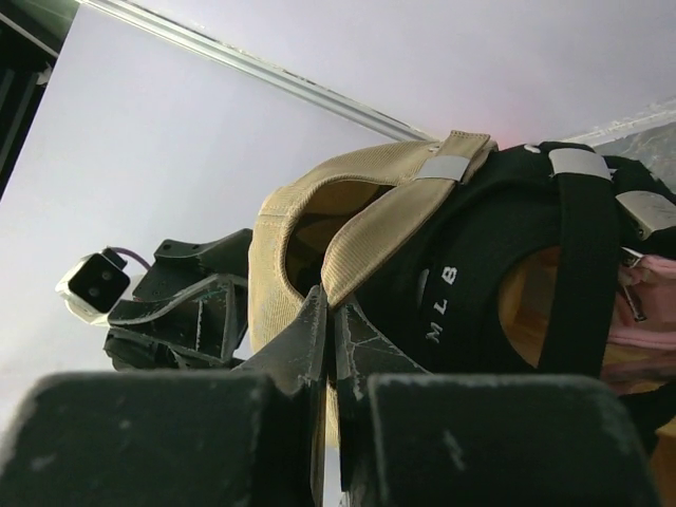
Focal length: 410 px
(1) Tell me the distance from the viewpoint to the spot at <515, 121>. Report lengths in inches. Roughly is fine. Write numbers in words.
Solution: twenty-three inches
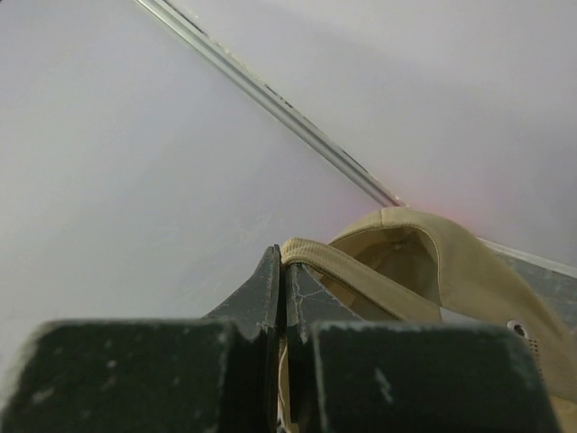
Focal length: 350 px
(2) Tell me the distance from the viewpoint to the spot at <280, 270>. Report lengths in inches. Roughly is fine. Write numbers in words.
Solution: five inches
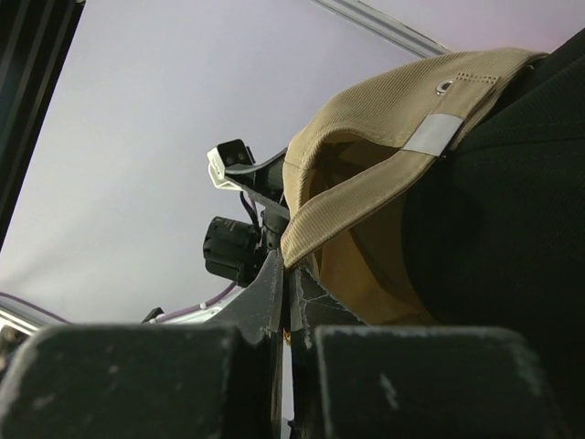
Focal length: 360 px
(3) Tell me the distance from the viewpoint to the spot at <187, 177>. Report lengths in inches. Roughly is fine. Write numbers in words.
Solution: thirty-three inches
